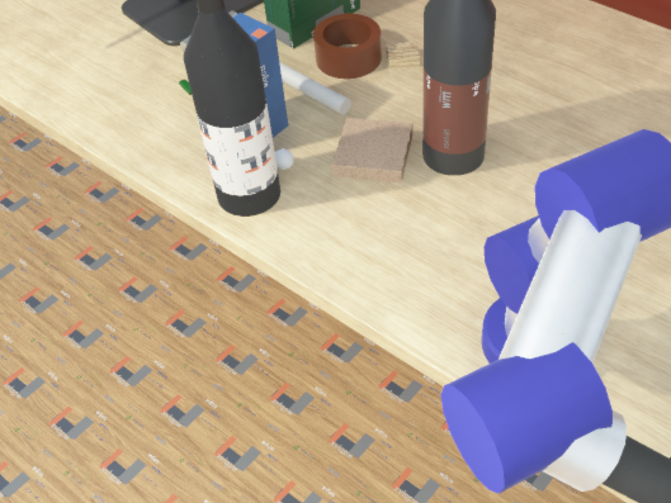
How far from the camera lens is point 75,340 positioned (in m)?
1.921

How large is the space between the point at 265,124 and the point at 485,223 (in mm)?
313

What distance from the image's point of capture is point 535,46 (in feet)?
4.597

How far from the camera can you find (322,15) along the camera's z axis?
144.4 centimetres

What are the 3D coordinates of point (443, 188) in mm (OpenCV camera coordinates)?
(148, -87, 1202)

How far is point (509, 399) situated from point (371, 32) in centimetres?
87.8

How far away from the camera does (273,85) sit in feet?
4.061

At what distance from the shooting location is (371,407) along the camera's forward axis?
175.5 centimetres

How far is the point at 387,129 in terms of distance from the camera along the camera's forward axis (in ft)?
4.120

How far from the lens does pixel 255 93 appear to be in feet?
3.481

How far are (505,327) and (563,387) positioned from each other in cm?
35.4

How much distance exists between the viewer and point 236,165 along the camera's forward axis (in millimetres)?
1121

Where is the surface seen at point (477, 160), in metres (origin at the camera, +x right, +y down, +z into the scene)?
(0.197, -0.126, 1.210)

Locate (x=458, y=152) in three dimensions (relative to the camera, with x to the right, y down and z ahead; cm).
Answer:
(16.6, -13.4, 118.4)

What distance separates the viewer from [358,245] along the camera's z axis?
1142mm
